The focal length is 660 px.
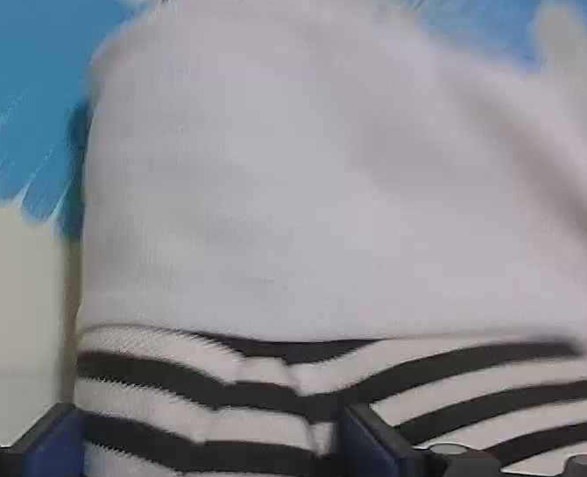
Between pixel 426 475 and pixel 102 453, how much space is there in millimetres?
78

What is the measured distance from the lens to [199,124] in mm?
181

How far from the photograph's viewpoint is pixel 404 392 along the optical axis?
16.6 cm

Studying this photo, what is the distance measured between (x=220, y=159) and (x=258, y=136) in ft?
0.046

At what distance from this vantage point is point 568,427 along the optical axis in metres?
0.183

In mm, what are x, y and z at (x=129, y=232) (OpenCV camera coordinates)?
(-43, -2, 170)

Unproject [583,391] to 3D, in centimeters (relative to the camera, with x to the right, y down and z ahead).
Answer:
(9.5, 4.8, 19.2)

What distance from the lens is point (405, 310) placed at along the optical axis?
0.586ft

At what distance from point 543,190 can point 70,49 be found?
206 millimetres

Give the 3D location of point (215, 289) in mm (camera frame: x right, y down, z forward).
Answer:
(-20, 13, 164)

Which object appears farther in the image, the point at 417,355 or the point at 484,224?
the point at 484,224

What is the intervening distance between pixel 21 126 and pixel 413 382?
0.176 m

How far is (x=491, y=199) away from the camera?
0.211 meters

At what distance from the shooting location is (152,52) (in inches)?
7.51

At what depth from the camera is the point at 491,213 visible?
20.9 cm

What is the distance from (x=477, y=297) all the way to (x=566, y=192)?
66mm

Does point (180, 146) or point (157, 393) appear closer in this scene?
point (157, 393)

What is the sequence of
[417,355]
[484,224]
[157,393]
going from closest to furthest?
[157,393]
[417,355]
[484,224]

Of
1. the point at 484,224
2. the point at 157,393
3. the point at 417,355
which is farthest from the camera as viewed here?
the point at 484,224

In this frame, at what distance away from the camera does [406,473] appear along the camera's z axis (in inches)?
4.11

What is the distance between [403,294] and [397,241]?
1.7 cm

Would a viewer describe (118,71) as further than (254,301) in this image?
Yes

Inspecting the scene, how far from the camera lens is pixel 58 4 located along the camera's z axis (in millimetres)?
282
